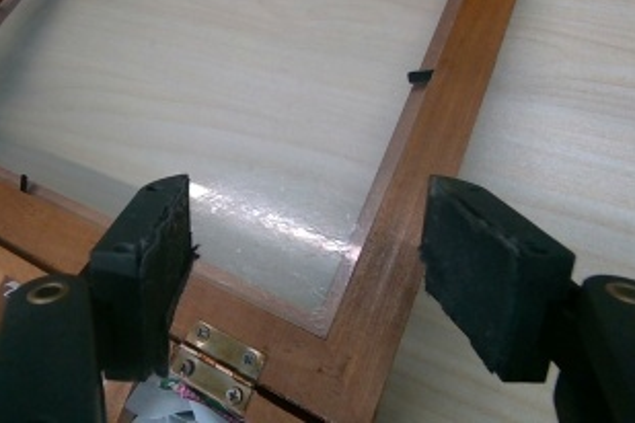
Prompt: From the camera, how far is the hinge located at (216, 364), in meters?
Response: ~0.12 m

